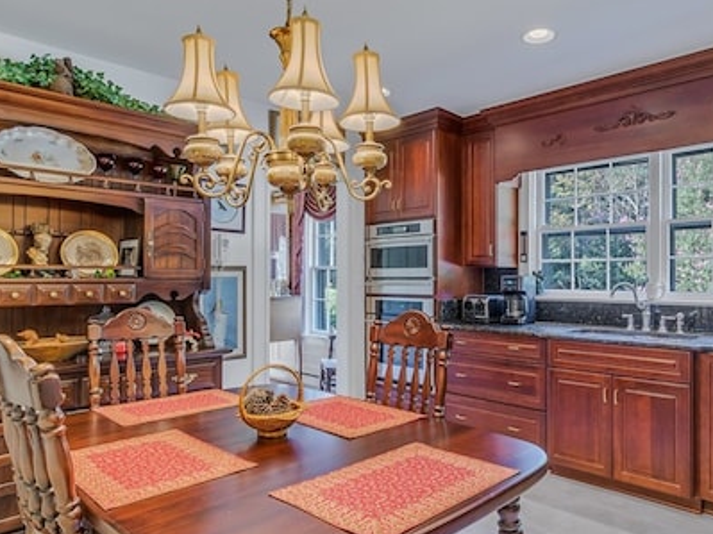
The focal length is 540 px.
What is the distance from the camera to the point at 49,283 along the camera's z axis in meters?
2.92

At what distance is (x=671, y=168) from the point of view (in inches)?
139

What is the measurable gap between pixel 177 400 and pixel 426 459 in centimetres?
122

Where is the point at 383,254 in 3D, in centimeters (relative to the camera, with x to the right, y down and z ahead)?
(24, -10, 454)

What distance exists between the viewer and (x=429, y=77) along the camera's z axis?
147 inches

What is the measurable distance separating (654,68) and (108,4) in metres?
3.00

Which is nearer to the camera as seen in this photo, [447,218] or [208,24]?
[208,24]

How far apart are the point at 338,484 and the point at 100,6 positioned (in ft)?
8.76

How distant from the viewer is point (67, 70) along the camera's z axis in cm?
312

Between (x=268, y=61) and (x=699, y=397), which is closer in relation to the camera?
(x=699, y=397)

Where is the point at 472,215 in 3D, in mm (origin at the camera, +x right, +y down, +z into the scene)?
(932, -409, 4245)

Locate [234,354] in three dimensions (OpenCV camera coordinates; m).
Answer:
(-0.87, 0.64, 4.11)

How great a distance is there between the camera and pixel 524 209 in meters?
4.28

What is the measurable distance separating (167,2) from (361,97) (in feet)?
4.98

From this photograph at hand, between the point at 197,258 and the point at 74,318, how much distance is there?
0.74 meters

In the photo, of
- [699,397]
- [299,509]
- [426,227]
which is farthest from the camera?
[426,227]

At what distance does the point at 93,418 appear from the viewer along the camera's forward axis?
83.5 inches

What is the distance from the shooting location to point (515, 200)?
4.28m

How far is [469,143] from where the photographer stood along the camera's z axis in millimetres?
4290

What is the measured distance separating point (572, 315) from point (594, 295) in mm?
215

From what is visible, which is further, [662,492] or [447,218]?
[447,218]

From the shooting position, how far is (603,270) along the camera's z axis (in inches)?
152

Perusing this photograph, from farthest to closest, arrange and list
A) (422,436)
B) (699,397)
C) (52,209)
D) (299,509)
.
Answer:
(52,209) > (699,397) > (422,436) > (299,509)
